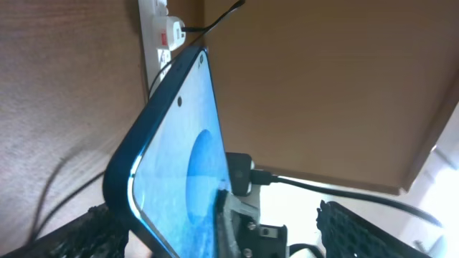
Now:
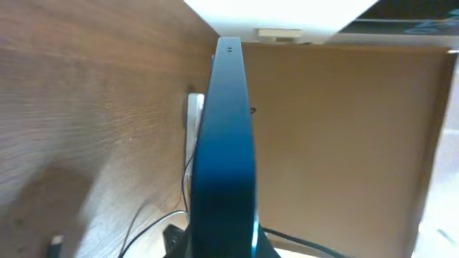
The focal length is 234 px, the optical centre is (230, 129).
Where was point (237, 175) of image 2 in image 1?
moved
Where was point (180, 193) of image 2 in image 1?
hidden
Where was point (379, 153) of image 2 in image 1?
[402, 71]
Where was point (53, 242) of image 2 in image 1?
out of view
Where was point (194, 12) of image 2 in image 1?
out of view
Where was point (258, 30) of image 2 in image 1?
out of view
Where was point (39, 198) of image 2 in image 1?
out of view
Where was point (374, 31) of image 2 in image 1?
out of view
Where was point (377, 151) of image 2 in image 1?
[401, 68]
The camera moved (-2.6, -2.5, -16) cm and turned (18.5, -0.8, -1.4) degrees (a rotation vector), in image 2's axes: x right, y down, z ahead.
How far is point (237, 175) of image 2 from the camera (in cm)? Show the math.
Match in image 1: it moved, so can't triangulate
Depth: about 6.4 cm
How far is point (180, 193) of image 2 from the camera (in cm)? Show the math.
Match in image 1: hidden, so can't triangulate
Depth: about 56.5 cm
